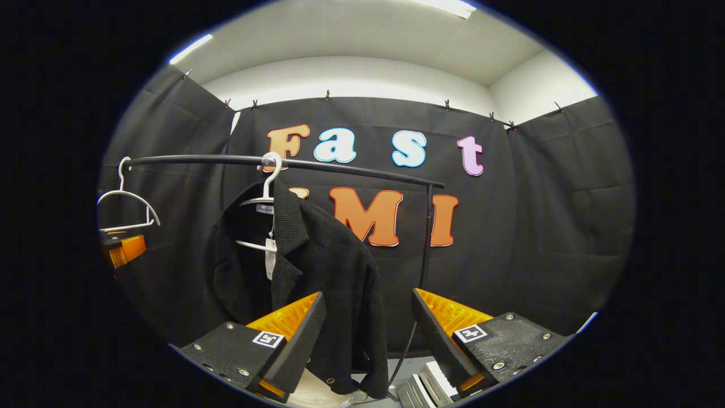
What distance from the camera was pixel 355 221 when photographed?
0.898 m

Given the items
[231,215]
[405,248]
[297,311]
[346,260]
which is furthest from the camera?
[405,248]

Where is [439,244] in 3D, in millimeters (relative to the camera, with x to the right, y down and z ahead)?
(428, 236, 944)

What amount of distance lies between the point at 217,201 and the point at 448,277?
61.72 inches

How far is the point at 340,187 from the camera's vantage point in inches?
36.00

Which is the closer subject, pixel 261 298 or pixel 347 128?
pixel 261 298

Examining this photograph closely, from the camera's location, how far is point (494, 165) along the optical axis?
3.089 feet

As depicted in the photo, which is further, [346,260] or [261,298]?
[261,298]

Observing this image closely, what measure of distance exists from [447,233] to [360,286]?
2.764ft

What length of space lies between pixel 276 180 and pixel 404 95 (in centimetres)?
121.8

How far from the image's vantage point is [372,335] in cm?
24.3

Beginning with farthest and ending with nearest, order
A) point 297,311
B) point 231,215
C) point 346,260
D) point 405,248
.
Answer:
point 405,248 → point 231,215 → point 346,260 → point 297,311

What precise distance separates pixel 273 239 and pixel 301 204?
116 mm

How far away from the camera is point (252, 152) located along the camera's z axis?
979mm

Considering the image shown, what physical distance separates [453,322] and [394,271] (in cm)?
91.3

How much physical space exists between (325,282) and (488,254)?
114.3cm

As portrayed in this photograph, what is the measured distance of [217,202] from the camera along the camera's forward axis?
2.883ft

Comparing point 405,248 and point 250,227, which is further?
point 405,248

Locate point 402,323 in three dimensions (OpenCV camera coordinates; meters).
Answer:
(0.262, 0.877, 0.959)

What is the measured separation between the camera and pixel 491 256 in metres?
0.946

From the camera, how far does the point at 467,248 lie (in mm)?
954

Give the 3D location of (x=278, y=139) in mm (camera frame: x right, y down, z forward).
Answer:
(-542, -494, 975)

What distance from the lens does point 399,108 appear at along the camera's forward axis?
3.119 feet
